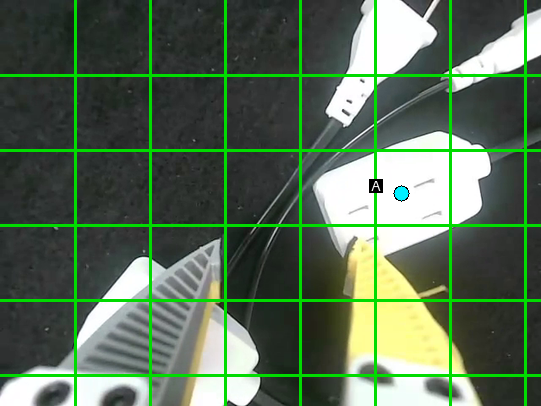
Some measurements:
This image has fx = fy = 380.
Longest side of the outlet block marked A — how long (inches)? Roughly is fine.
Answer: 2
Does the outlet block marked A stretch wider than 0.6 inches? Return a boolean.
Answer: True
